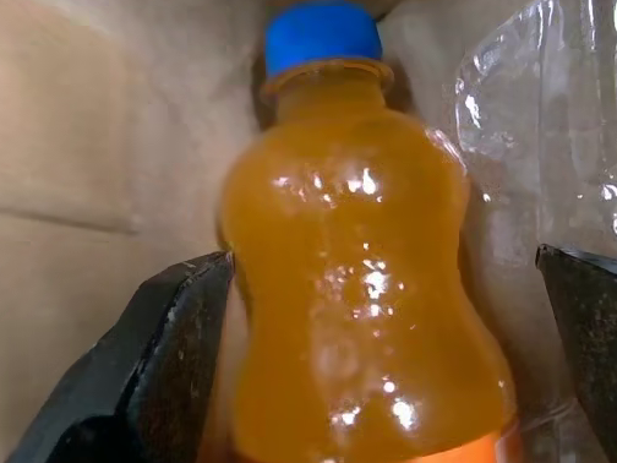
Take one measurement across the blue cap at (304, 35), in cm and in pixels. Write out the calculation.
Real size ≈ 2.4 cm
Edges: (265, 42), (374, 25)
Apparent size = sqrt((374 - 265)^2 + (42 - 25)^2) = 110 px
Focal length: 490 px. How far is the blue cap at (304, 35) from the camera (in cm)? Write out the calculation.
Depth = focal length * real size / apparent size = 490 * 2.4 / 110 = 10.7 cm
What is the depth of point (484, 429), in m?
0.081
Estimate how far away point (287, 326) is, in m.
0.093
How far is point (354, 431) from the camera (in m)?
0.079
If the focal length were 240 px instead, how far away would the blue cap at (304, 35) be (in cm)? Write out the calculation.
Depth = focal length * real size / apparent size = 240 * 2.4 / 110 = 5.2 cm
